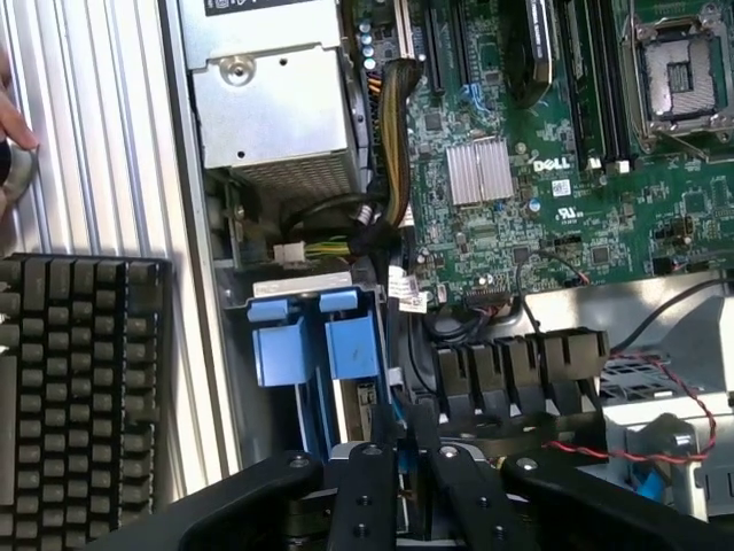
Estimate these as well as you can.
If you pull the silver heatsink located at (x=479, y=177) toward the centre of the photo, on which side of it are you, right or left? Left.
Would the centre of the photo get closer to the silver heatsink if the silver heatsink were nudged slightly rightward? No.
